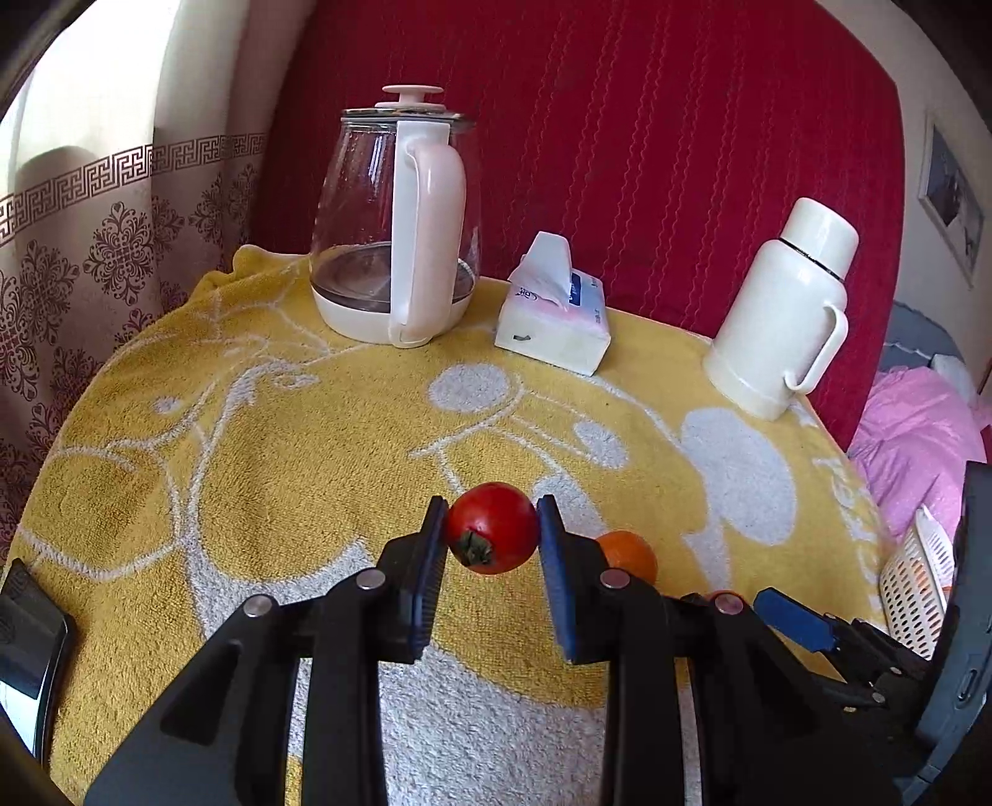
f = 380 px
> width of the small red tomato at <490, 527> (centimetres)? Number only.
3
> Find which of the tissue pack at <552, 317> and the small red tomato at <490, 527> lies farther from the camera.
tissue pack
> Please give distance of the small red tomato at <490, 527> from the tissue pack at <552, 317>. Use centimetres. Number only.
23
